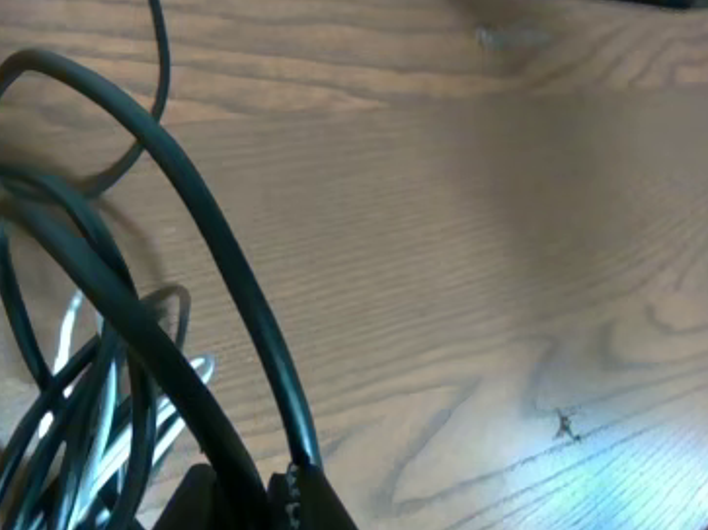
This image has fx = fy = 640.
**Question:** Estimate the distance between the camera and the spot at pixel (381, 14).
**Answer:** 41.0 cm.

**Question:** Give me the depth of the spot at pixel (537, 223).
**Answer:** 48.5 cm.

**Question:** Quick check: how far is the spot at pixel (580, 100) from the spot at pixel (406, 213)?
**Answer:** 22.3 cm.

**Question:** Is the spot at pixel (632, 447) farther from the camera than the spot at pixel (309, 94), or is it the other way around?
**Answer:** The spot at pixel (632, 447).

**Question:** which one closer to camera, the spot at pixel (172, 513) or the spot at pixel (580, 100)?
**Answer:** The spot at pixel (172, 513).

**Question:** How far does the spot at pixel (381, 14) sit from the spot at pixel (309, 94)?
**Answer:** 8.6 cm.

**Question:** Estimate how far from the lens the spot at pixel (406, 213) is.
**Answer:** 40.3 cm.

